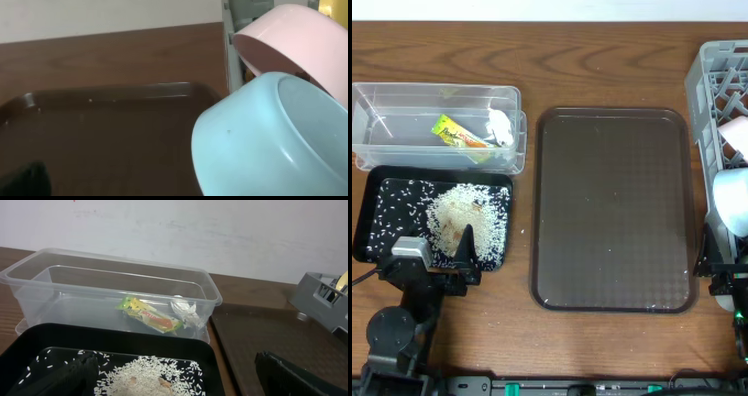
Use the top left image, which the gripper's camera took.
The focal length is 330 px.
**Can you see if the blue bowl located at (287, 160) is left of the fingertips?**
Nope.

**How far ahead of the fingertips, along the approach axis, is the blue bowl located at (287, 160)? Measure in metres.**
The blue bowl located at (287, 160) is 0.028 metres ahead.

